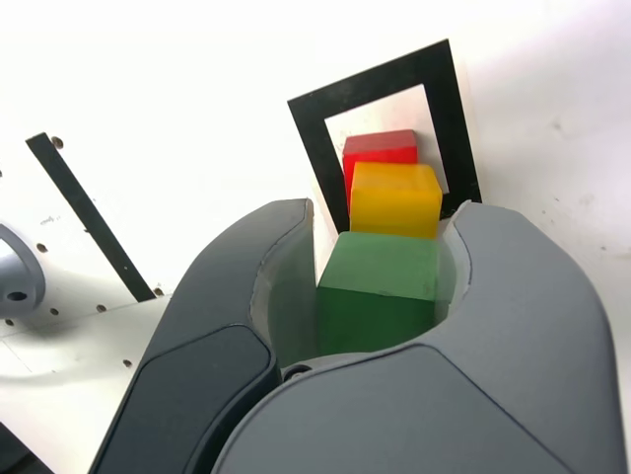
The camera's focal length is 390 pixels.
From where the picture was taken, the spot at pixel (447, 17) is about 20.4 cm away.
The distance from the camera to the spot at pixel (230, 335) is 7.3 cm.
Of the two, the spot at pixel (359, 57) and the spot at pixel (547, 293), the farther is the spot at pixel (359, 57).
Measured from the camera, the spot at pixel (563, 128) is 22.1 cm away.
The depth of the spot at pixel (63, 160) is 27.8 cm.
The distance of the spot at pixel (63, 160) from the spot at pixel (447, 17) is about 27.1 cm.
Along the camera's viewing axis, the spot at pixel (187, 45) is 22.9 cm out.
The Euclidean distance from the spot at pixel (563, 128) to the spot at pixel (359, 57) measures 12.5 cm.
